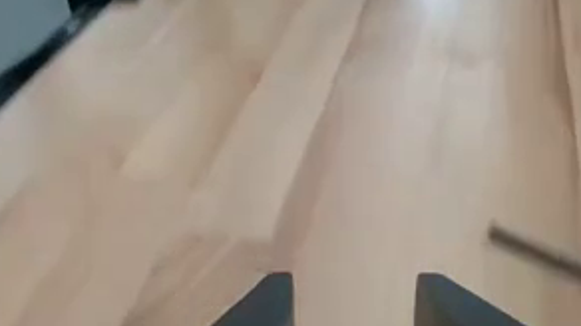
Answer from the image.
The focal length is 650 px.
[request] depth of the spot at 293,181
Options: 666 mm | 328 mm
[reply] 328 mm
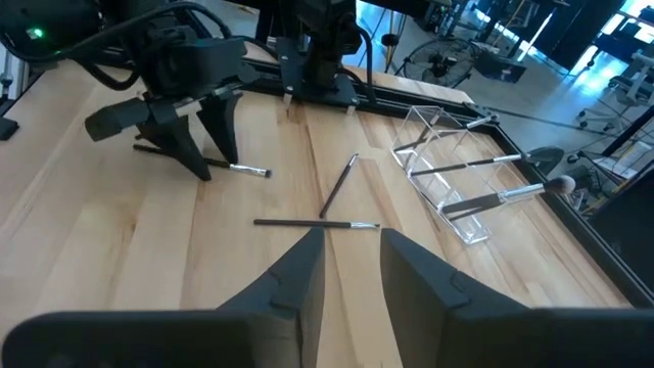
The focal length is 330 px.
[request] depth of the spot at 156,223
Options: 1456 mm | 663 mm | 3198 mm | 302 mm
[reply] 302 mm
